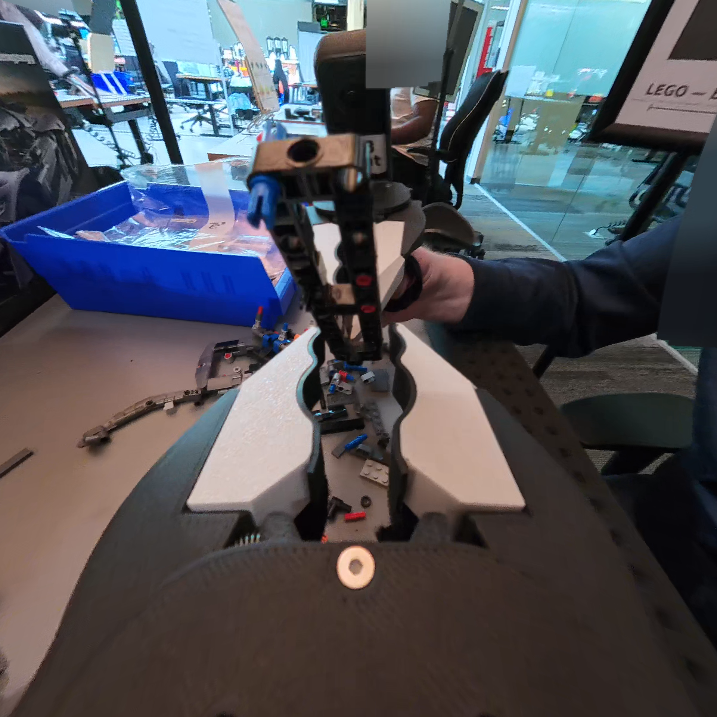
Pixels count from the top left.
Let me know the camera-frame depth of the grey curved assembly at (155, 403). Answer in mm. Looks like 282 mm.
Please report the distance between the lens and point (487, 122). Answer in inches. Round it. About 136 in.
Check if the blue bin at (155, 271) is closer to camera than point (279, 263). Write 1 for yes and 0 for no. 1
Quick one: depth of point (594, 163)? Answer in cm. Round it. The depth is 356 cm.
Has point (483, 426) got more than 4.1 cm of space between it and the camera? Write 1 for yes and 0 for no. 1
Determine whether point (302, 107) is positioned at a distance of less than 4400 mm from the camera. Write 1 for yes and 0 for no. 1
